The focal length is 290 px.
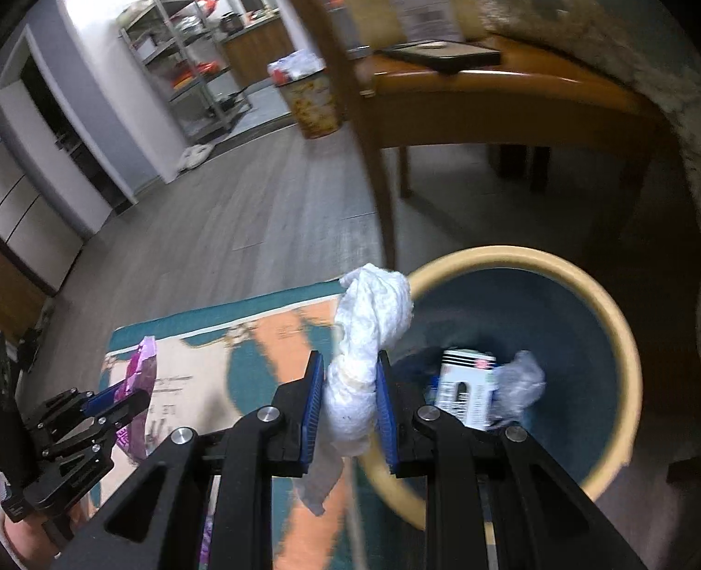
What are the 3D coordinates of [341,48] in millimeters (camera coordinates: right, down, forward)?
(-8, -222, 198)

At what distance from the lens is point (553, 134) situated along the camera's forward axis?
206mm

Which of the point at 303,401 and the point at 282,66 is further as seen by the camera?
the point at 282,66

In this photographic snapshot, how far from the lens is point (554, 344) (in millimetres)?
270

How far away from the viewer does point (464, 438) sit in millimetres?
64

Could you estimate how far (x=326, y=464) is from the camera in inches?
4.53

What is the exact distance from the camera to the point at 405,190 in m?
0.714

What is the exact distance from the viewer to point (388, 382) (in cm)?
9.5

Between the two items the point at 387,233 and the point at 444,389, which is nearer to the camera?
the point at 444,389

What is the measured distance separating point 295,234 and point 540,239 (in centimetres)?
62.9

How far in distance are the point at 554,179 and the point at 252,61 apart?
312.6cm

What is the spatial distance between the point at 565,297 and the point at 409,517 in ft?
0.794

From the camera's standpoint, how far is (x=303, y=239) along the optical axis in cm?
75.1

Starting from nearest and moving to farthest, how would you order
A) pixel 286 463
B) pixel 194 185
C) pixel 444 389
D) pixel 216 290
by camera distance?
pixel 286 463
pixel 444 389
pixel 216 290
pixel 194 185

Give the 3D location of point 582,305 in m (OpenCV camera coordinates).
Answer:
(0.225, 0.018, 0.207)

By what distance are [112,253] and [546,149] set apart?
206.5 centimetres

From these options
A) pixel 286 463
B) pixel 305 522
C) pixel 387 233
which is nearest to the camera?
pixel 286 463

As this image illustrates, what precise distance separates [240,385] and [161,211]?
1.436 meters

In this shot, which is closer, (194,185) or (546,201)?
(546,201)

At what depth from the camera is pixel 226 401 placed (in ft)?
0.913

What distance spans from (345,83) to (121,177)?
6.918ft

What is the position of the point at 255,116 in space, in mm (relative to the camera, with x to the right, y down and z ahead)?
(-698, -1250, 1750)

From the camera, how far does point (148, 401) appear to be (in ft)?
0.546
